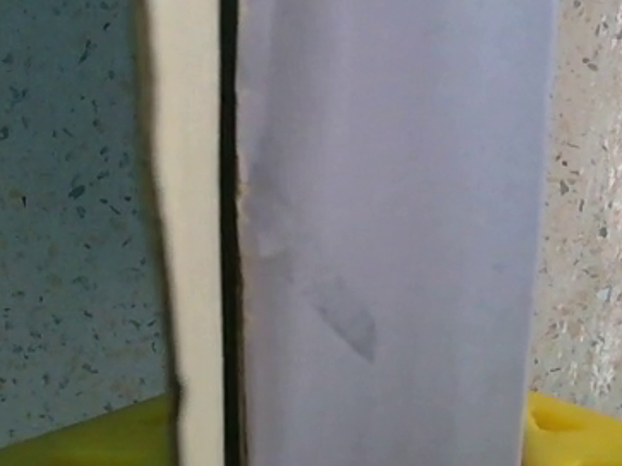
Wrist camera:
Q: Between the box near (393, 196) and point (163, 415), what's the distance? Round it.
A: 4cm.
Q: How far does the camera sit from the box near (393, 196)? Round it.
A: 6cm.
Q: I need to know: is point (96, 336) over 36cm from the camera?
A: No.
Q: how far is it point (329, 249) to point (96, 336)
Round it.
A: 17cm.
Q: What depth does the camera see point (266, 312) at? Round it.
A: 6cm.
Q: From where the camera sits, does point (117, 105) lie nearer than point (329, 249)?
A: No.
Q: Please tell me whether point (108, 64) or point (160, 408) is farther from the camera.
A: Point (108, 64).
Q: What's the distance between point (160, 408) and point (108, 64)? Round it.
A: 13cm.
